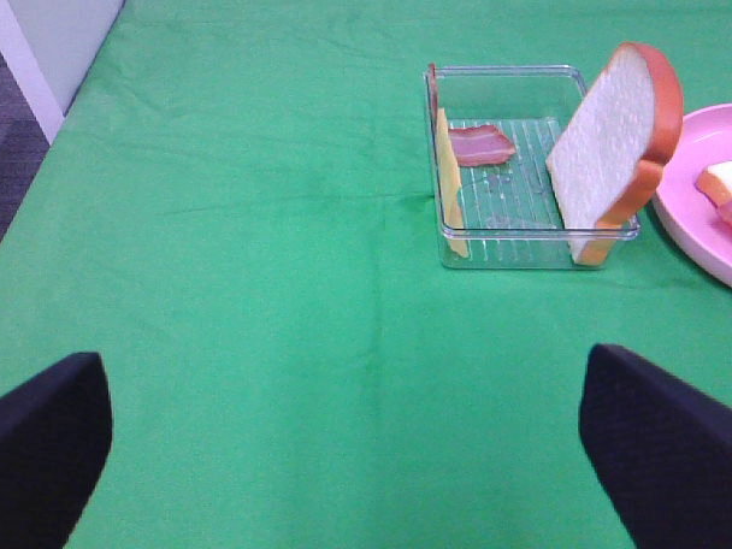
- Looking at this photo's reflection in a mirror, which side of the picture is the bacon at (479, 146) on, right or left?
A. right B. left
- B
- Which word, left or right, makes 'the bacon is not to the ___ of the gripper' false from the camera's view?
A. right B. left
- A
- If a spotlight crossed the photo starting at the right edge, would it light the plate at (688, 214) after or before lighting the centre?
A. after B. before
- B
